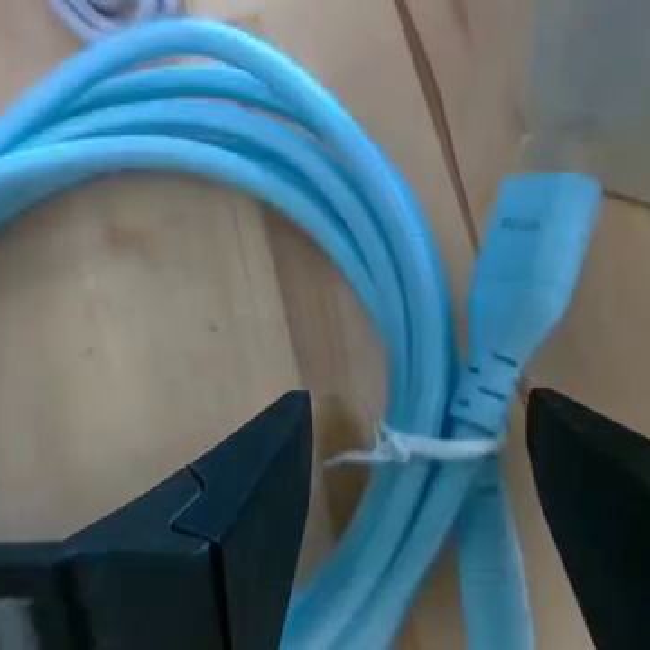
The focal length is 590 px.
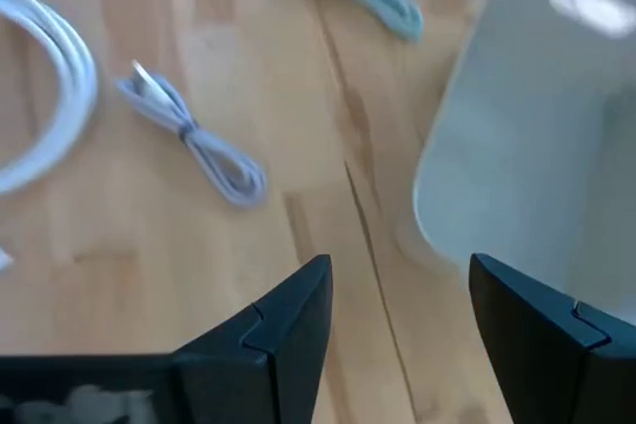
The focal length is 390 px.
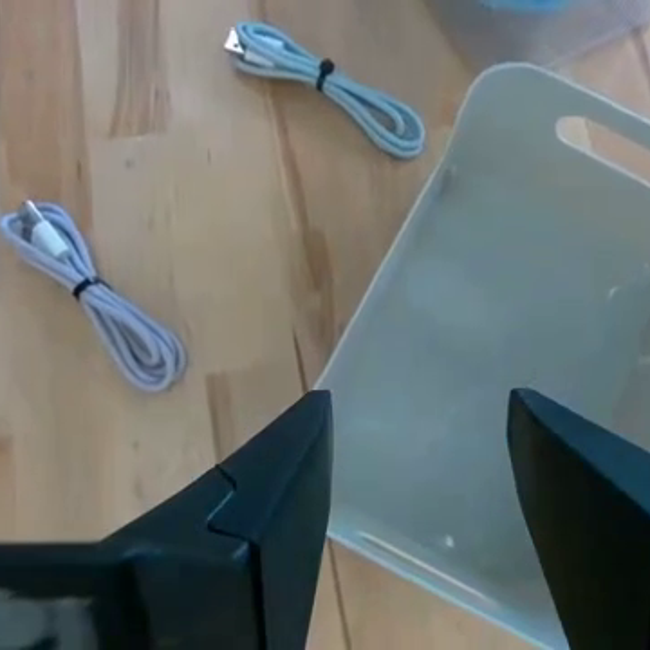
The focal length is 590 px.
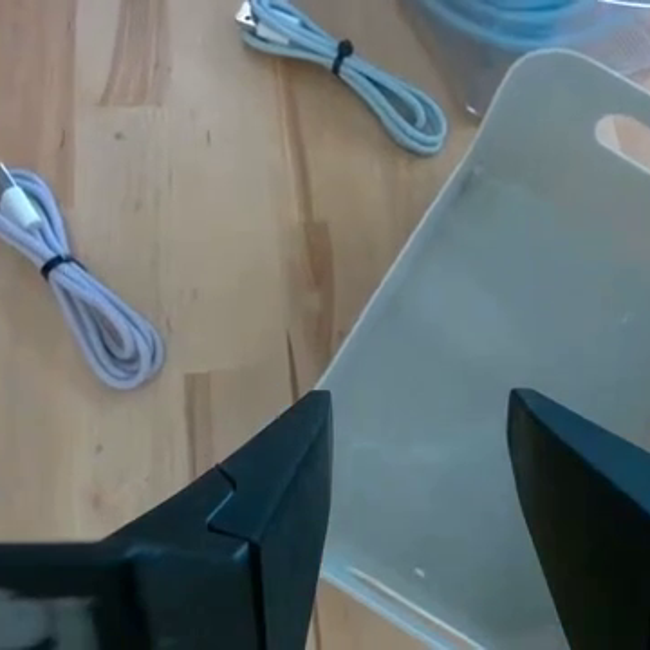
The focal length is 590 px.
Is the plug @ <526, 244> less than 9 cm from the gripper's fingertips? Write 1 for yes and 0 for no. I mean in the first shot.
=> 1
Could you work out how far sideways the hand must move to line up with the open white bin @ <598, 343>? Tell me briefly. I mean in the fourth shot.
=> For the open white bin @ <598, 343>: 8.8 cm right.
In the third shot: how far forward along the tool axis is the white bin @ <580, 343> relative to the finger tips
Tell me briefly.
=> The white bin @ <580, 343>: 17.4 cm.
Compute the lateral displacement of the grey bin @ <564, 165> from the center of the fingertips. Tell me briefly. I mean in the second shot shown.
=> Around 12.6 cm right.
